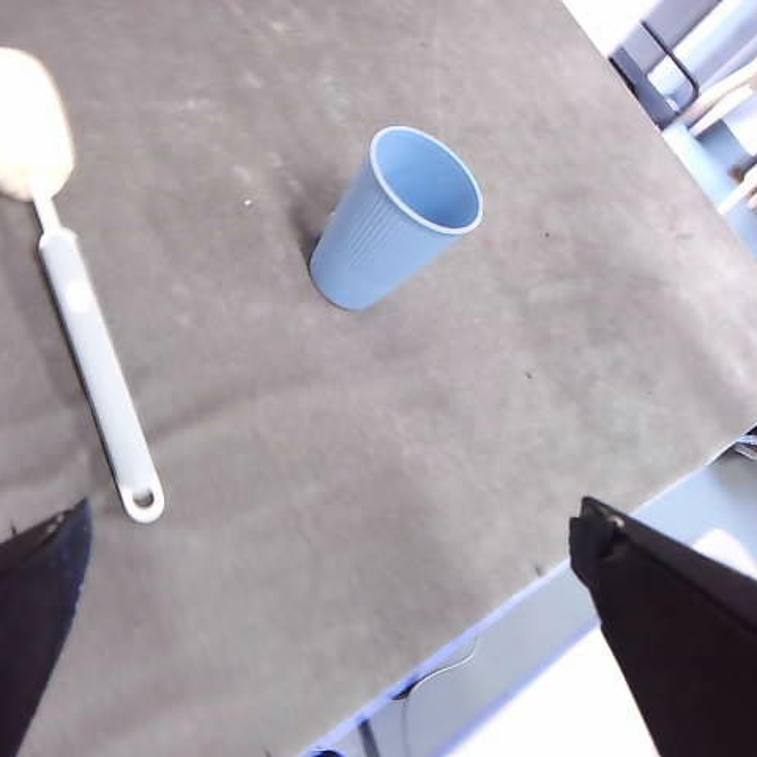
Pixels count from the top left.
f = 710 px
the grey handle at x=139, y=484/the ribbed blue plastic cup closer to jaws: grey handle
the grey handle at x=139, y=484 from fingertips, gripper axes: 9.7 cm to the left, then 10.2 cm down, then 20.0 cm forward
